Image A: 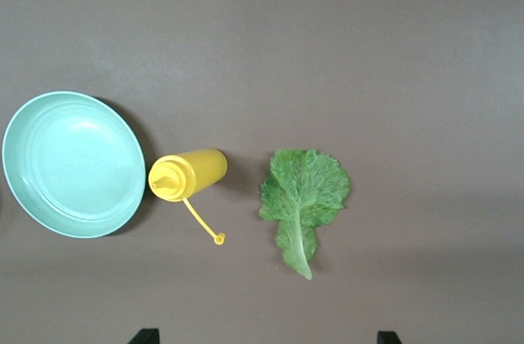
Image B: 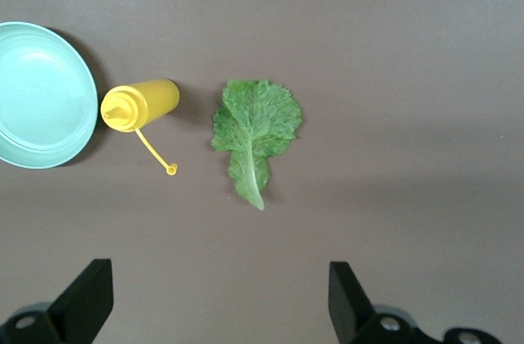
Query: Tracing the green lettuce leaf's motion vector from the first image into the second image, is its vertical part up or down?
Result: Up.
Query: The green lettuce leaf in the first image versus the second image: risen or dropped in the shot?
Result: Dropped.
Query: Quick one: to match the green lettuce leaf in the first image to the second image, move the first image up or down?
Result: Up.
